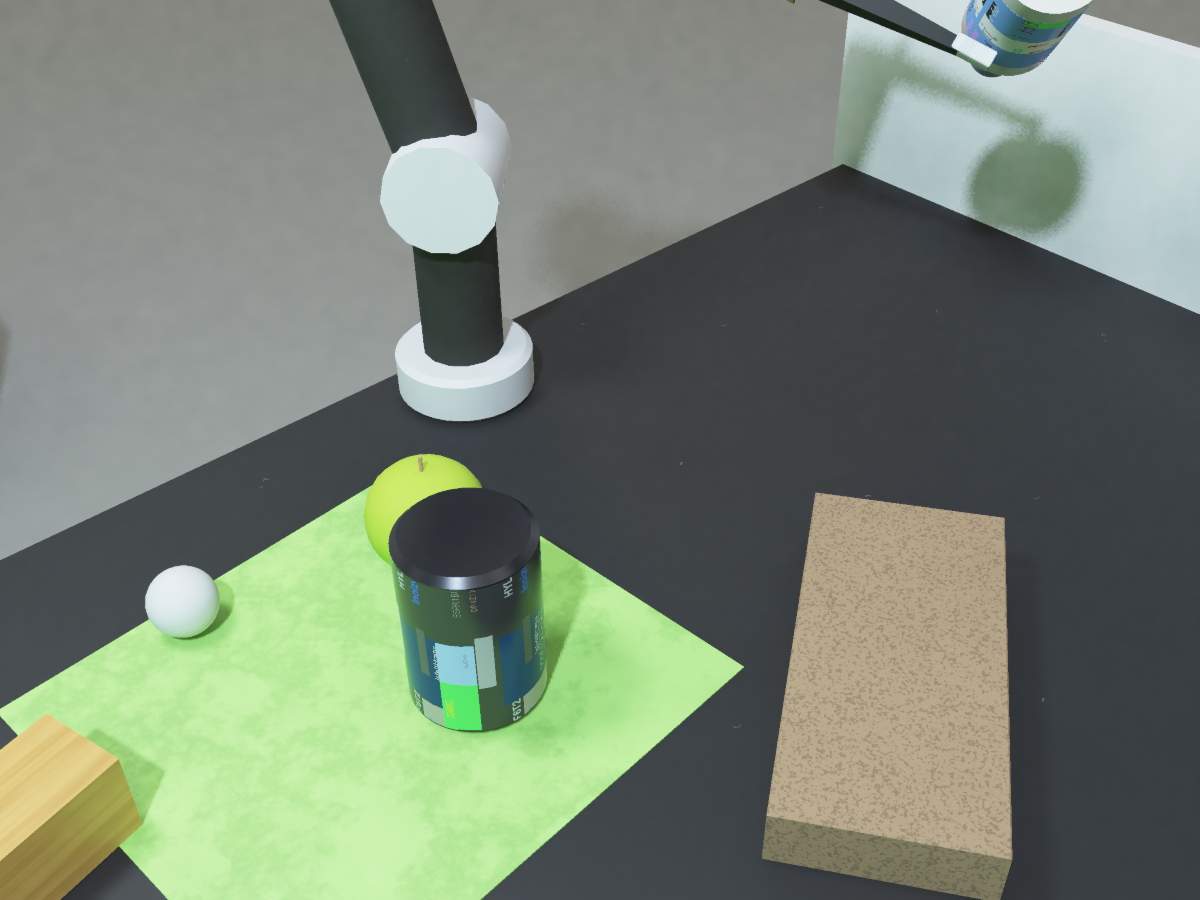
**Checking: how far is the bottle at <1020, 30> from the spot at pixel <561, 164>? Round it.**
1.98 m

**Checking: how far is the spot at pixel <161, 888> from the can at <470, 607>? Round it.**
0.19 m

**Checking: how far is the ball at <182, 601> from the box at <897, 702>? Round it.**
0.38 m

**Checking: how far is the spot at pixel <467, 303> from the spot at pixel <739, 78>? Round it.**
2.27 m

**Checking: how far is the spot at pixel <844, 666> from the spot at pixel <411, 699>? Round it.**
0.23 m

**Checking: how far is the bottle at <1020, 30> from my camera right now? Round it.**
0.70 m

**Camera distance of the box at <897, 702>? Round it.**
0.65 m

